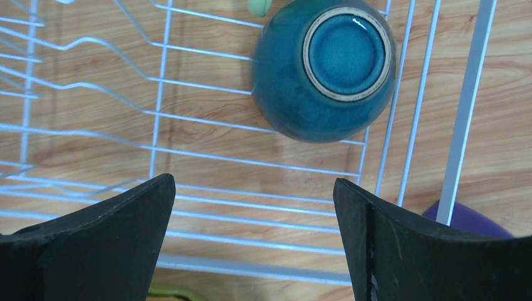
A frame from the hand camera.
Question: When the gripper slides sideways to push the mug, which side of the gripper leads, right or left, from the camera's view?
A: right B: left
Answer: A

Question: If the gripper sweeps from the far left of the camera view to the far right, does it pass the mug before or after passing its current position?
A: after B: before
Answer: A

